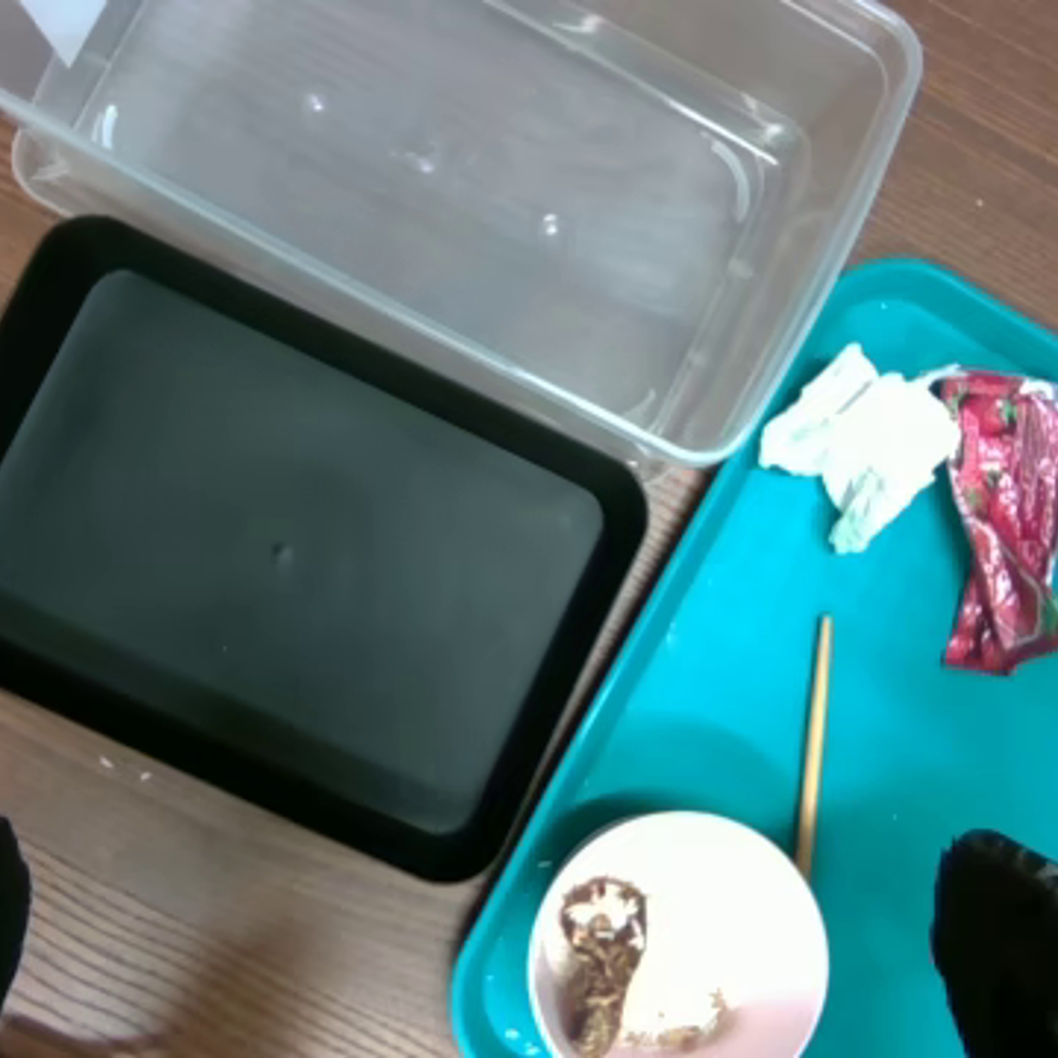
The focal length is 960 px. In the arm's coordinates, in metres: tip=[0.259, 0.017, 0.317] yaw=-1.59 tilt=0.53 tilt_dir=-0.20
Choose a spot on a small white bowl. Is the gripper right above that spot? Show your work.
Small white bowl: pixel (733, 915)
Going straight down, the gripper lands at: (401, 659)
Gap right in the picture ≈ 0.140 m
Gap up in the picture ≈ -0.105 m
Picture right, in the arm's axes = (cos(yaw), sin(yaw)) = (cos(-1.59), sin(-1.59)) = (-0.019, -1.000)
Picture up, in the arm's axes = (-sin(yaw), cos(yaw)) = (1.000, -0.019)
Move = gap right * picture right + gap up * picture up = 0.140 * (-0.019, -1.000) + (-0.105) * (1.000, -0.019) = (-0.108, -0.138) m
New position = tip + move = (0.259, 0.017) + (-0.108, -0.138) = (0.151, -0.121) m
Distance to move = sqrt((-0.108)^2 + (-0.138)^2) = 0.175 m
Lined up (within 0.02 m)? 0.175 >= 0.02, so no
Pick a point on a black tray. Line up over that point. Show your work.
Black tray: pixel (251, 545)
Going straight down, the gripper lands at: (401, 659)
Gap right in the picture ≈ -0.065 m
Gap up in the picture ≈ 0.049 m
Picture right, in the arm's axes = (cos(yaw), sin(yaw)) = (cos(-1.59), sin(-1.59)) = (-0.019, -1.000)
Picture up, in the arm's axes = (-sin(yaw), cos(yaw)) = (1.000, -0.019)
Move = gap right * picture right + gap up * picture up = -0.065 * (-0.019, -1.000) + 0.049 * (1.000, -0.019) = (0.050, 0.064) m
New position = tip + move = (0.259, 0.017) + (0.050, 0.064) = (0.309, 0.081) m
Distance to move = sqrt(0.050^2 + 0.064^2) = 0.081 m
Lined up before the move (within 0.02 m)? 0.081 >= 0.02, so no
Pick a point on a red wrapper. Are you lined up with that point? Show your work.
Red wrapper: pixel (1015, 459)
Going straight down, the gripper lands at: (401, 659)
Gap right in the picture ≈ 0.269 m
Gap up in the picture ≈ 0.091 m
Picture right, in the arm's axes = (cos(yaw), sin(yaw)) = (cos(-1.59), sin(-1.59)) = (-0.019, -1.000)
Picture up, in the arm's axes = (-sin(yaw), cos(yaw)) = (1.000, -0.019)
Move = gap right * picture right + gap up * picture up = 0.269 * (-0.019, -1.000) + 0.091 * (1.000, -0.019) = (0.086, -0.271) m
New position = tip + move = (0.259, 0.017) + (0.086, -0.271) = (0.345, -0.254) m
Distance to move = sqrt(0.086^2 + (-0.271)^2) = 0.284 m
Lined up (within 0.02 m)? 0.284 >= 0.02, so no
